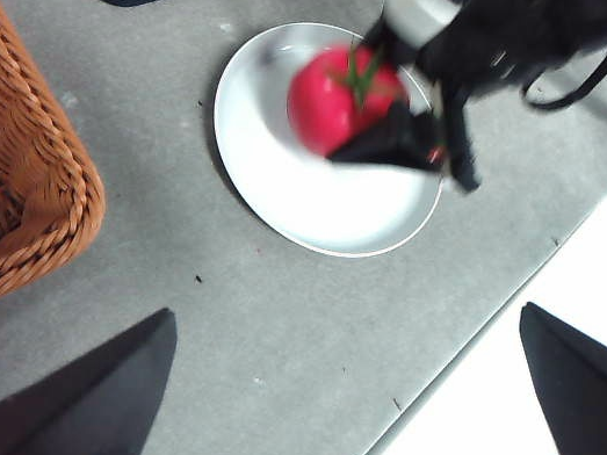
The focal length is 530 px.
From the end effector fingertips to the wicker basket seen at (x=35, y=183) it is 23 cm.
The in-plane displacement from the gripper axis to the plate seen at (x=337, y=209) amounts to 1 cm left and 8 cm down.
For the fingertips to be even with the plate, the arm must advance 26 cm.
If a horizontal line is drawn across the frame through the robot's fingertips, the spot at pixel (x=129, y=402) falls below it.
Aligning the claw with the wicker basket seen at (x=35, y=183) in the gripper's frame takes 17 cm left and 2 cm down.
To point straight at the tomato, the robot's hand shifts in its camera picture up.
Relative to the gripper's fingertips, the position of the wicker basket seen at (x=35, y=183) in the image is higher.
